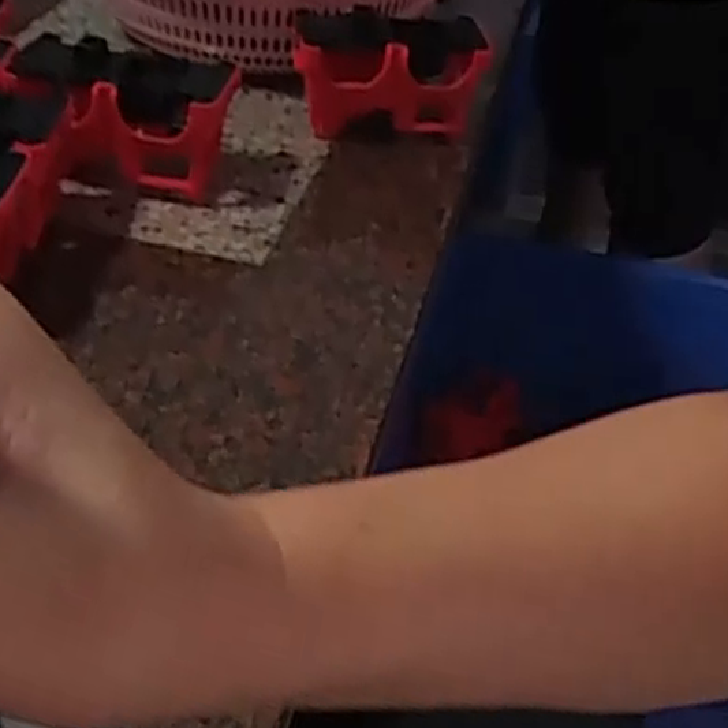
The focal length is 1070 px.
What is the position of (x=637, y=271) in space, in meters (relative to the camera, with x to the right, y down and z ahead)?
(0.334, -0.114, 1.304)

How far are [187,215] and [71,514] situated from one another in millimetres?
631

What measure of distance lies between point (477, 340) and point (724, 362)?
322 millimetres

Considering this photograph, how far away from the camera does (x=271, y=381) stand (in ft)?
2.10

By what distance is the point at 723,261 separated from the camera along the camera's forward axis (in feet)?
6.86

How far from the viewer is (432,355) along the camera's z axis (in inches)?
54.76

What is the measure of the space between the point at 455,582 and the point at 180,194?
0.59 metres

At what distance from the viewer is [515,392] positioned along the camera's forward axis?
142.3 centimetres

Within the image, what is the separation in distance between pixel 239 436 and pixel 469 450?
903 millimetres

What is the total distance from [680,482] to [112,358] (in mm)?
424

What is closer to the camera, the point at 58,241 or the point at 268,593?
the point at 268,593

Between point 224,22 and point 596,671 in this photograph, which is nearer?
point 596,671

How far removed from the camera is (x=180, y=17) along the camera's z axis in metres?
0.89

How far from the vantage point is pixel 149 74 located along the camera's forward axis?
28.88 inches

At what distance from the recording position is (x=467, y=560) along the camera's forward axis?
0.787 feet

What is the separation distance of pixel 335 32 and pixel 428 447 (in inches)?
29.21

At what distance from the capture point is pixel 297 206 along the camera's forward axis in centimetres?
80.1

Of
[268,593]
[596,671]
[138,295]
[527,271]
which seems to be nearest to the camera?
[268,593]

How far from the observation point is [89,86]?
2.381 ft

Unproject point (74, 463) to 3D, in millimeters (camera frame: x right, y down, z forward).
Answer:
(-44, 15, 165)

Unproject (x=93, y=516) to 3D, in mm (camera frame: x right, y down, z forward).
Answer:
(-40, 22, 160)

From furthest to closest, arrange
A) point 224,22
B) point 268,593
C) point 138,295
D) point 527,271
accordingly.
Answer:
point 527,271
point 224,22
point 138,295
point 268,593

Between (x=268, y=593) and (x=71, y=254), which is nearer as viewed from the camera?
(x=268, y=593)
